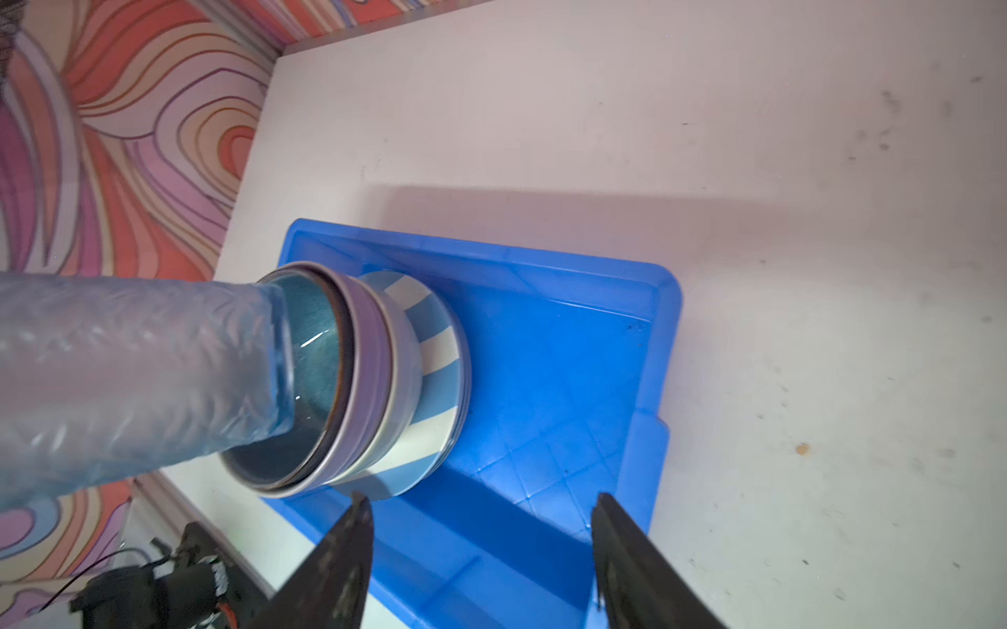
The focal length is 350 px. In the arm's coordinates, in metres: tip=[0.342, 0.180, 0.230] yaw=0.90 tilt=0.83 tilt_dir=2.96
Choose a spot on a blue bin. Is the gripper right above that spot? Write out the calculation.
Blue bin: at (568, 322)
Going straight down, the gripper lands at: (603, 441)
Error right in the picture ~ -0.022 m
Error up in the picture ~ 0.091 m
Picture right, in the arm's axes = (cos(yaw), sin(yaw)) = (cos(0.90), sin(0.90)) = (0.622, 0.783)
Picture up, in the arm's axes = (-sin(yaw), cos(yaw)) = (-0.783, 0.622)
Move = error right * picture right + error up * picture up = -0.022 * (0.622, 0.783) + 0.091 * (-0.783, 0.622) = (-0.085, 0.039) m
Goal = tip + move = (0.342, 0.180) + (-0.085, 0.039) = (0.257, 0.219) m
Length of the move = sqrt((-0.085)**2 + 0.039**2) = 0.094 m
Lined up (within 0.02 m)? 0.094 >= 0.02, so no
